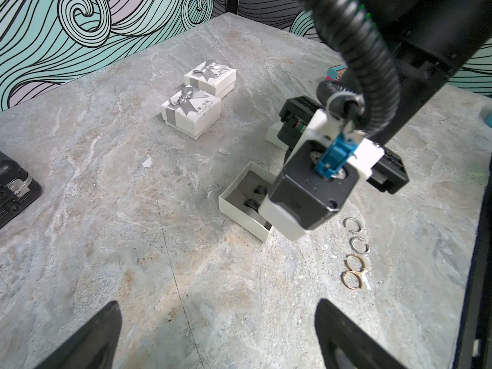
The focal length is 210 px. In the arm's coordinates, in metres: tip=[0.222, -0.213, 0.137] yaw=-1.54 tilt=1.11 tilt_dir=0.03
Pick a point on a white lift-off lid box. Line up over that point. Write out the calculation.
White lift-off lid box: pixel (228, 209)
Going straight down, the gripper lands at: (219, 329)
Error right in the image ~ 0.013 m
Error up in the image ~ 0.117 m
Image right, in the arm's axes = (cos(yaw), sin(yaw)) = (cos(-1.54), sin(-1.54)) = (0.031, -1.000)
Image up, in the arm's axes = (-sin(yaw), cos(yaw)) = (1.000, 0.031)
Move = error right * image right + error up * image up = 0.013 * (0.031, -1.000) + 0.117 * (1.000, 0.031) = (0.117, -0.009) m
Goal = tip + move = (0.222, -0.213) + (0.117, -0.009) = (0.339, -0.222) m
Length of the move = sqrt(0.117**2 + (-0.009)**2) = 0.117 m
Lined up already (within 0.02 m)? 0.117 >= 0.02, so no
